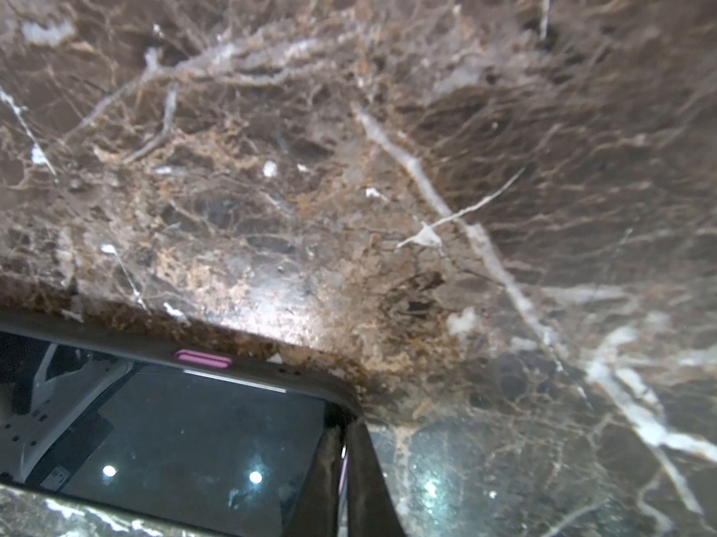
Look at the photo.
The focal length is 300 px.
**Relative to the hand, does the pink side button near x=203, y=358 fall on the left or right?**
left

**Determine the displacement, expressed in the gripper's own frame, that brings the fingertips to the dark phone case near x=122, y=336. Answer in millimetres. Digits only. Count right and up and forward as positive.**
[-75, 21, 22]

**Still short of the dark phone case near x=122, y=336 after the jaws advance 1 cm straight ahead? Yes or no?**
yes

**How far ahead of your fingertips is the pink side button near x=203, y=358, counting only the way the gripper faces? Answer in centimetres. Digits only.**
1.4

